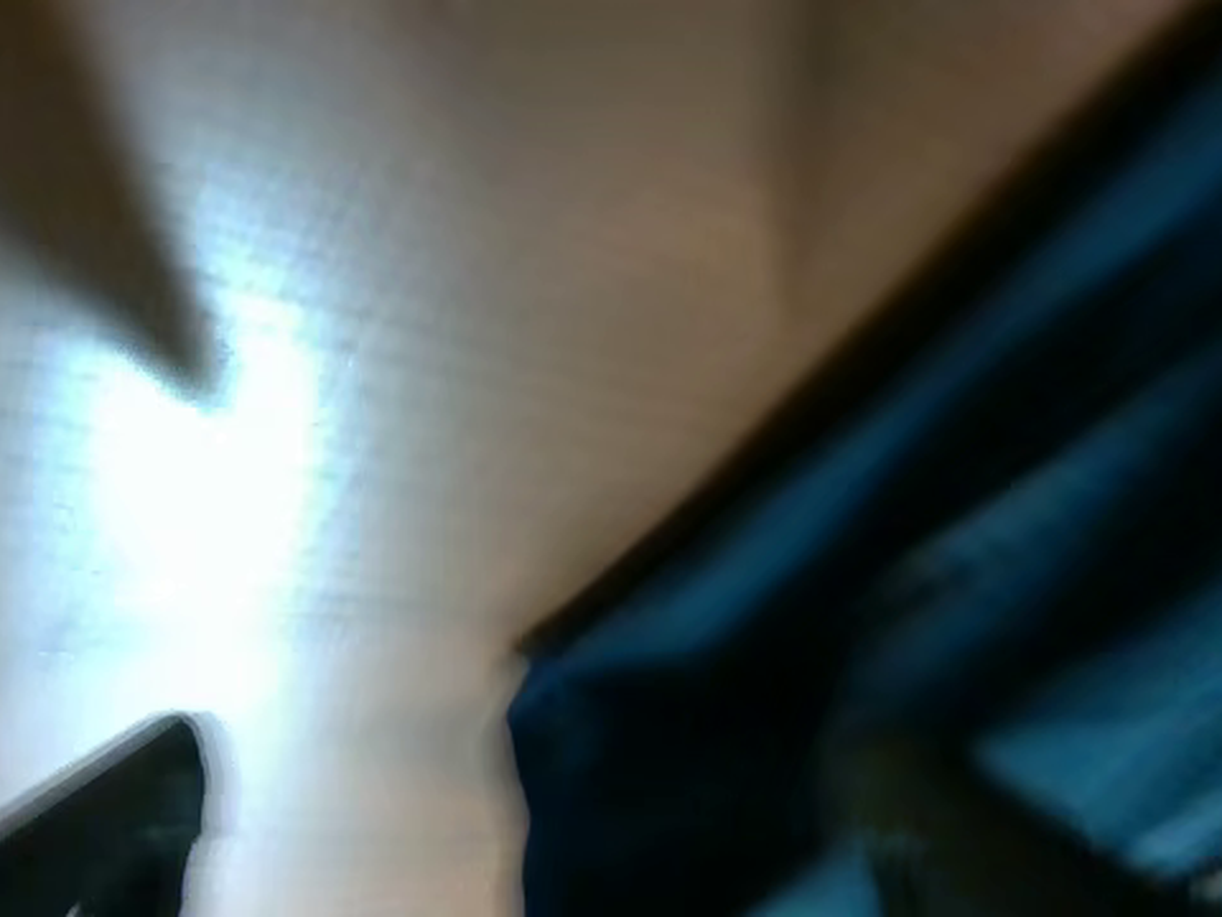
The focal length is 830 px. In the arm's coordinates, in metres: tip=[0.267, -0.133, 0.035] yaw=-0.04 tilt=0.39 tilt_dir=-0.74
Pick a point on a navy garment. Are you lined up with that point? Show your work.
Navy garment: at (818, 622)
Going straight down, the gripper lands at: (428, 479)
Gap right in the image ≈ 0.064 m
Gap up in the image ≈ -0.030 m
Image right, in the arm's axes = (cos(yaw), sin(yaw)) = (cos(-0.04), sin(-0.04)) = (0.999, -0.040)
Image up, in the arm's axes = (-sin(yaw), cos(yaw)) = (0.040, 0.999)
Move = gap right * image right + gap up * image up = 0.064 * (0.999, -0.040) + (-0.030) * (0.040, 0.999) = (0.063, -0.033) m
Goal = tip + move = (0.267, -0.133) + (0.063, -0.033) = (0.330, -0.166) m
Distance to move = sqrt(0.063^2 + (-0.033)^2) = 0.071 m
Lined up (within 0.02 m)? 0.071 >= 0.02, so no
